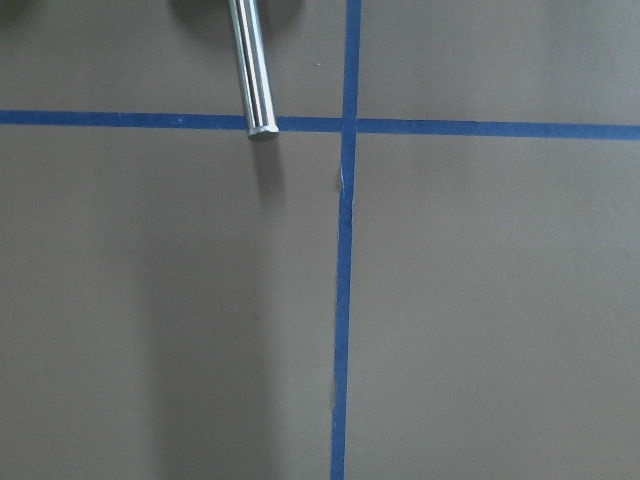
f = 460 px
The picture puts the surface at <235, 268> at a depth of 32.8 centimeters.
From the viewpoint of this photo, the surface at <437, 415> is 33.2 centimeters away.
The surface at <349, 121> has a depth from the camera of 32.0 centimeters.
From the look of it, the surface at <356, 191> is 32.3 centimeters from the camera.
